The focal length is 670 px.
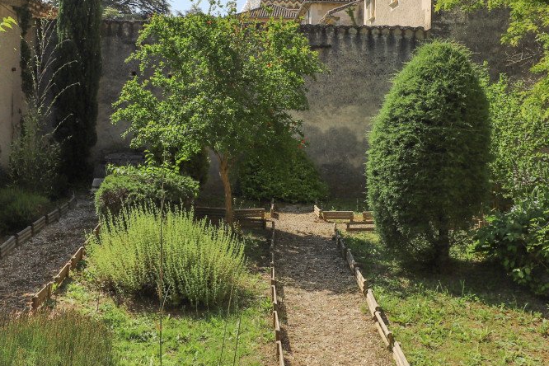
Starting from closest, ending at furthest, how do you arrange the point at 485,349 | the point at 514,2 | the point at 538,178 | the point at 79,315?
1. the point at 79,315
2. the point at 485,349
3. the point at 538,178
4. the point at 514,2

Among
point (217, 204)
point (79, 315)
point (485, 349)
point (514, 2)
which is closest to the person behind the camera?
point (79, 315)

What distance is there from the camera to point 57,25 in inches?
555

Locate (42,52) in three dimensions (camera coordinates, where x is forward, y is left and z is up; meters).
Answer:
(14.25, 5.07, 2.86)

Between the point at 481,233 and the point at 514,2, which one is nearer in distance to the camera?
the point at 481,233

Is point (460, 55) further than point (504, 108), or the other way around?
point (504, 108)

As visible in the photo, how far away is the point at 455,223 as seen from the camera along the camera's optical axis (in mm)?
8879

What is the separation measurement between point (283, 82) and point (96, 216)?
4.03m

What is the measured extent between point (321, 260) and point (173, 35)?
13.5 feet

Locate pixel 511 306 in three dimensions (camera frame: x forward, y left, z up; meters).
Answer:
(8.05, -2.67, -1.35)

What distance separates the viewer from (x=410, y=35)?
578 inches

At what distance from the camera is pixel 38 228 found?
10.7 meters

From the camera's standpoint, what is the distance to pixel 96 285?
7.94 meters

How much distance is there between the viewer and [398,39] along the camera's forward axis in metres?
14.8

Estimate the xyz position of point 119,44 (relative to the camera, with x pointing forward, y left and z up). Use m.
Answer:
(15.07, 3.58, 3.19)

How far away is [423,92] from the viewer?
28.9ft

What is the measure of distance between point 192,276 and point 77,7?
868 centimetres

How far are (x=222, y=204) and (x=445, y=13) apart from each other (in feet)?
20.5

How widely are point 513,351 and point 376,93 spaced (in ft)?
28.9

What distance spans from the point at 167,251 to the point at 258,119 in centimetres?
328

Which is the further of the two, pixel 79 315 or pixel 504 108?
pixel 504 108

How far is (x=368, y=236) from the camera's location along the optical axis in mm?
11480

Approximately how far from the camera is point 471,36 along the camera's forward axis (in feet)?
47.1
